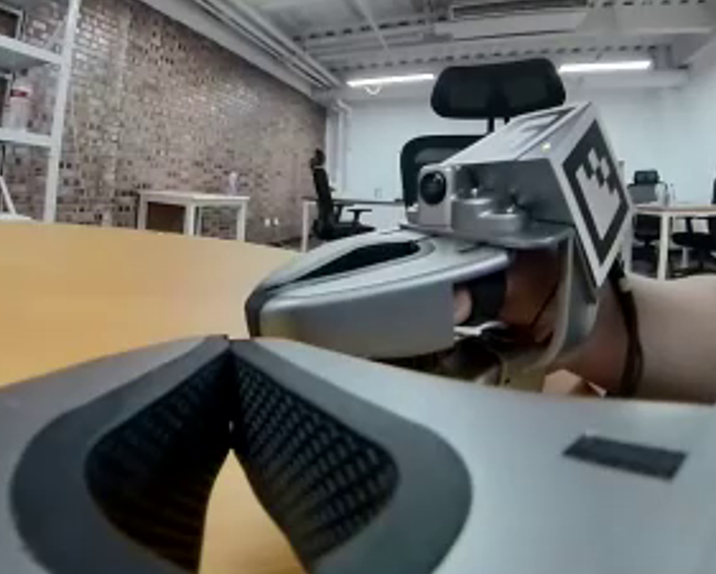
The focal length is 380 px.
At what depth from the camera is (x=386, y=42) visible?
161.48 inches

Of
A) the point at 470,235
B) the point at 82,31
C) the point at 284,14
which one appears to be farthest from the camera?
the point at 284,14

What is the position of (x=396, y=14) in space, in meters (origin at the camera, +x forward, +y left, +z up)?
(3.820, -0.641, 2.991)

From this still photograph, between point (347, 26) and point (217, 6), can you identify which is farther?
point (347, 26)

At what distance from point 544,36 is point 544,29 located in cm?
55.3

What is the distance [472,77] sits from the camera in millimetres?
1007

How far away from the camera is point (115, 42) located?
75.84 inches

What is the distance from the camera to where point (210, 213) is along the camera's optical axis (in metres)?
3.34

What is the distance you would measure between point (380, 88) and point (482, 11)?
1.60 metres

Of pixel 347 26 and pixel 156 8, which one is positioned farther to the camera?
pixel 347 26

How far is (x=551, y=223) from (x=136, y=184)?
291.7cm

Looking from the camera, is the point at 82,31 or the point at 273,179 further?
the point at 273,179

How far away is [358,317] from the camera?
15.2 cm

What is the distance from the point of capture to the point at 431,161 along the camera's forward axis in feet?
3.39

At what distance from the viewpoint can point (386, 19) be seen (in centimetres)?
387.4

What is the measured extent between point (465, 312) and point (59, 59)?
6.374 feet

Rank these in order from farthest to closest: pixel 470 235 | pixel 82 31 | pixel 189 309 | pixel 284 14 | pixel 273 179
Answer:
pixel 273 179 → pixel 284 14 → pixel 82 31 → pixel 189 309 → pixel 470 235

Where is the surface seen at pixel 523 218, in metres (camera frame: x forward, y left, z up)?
(0.185, -0.077, 0.028)

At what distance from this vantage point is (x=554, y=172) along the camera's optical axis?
167 millimetres

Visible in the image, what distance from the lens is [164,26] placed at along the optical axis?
7.579 ft

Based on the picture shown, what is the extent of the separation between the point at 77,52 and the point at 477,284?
272.2 cm

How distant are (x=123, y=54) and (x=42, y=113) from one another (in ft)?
2.71

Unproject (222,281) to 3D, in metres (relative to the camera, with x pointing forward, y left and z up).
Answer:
(0.460, 0.159, 0.001)
